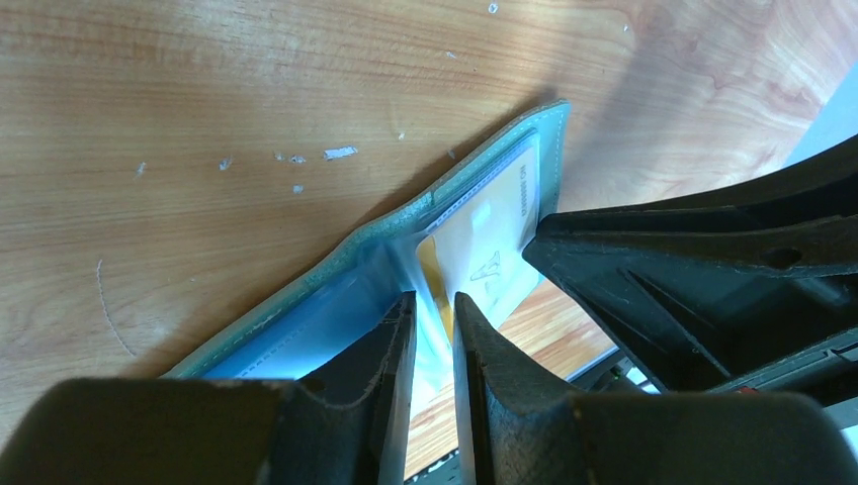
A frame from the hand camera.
Compute the distance from the fingertips to the tan credit card.

2.0 centimetres

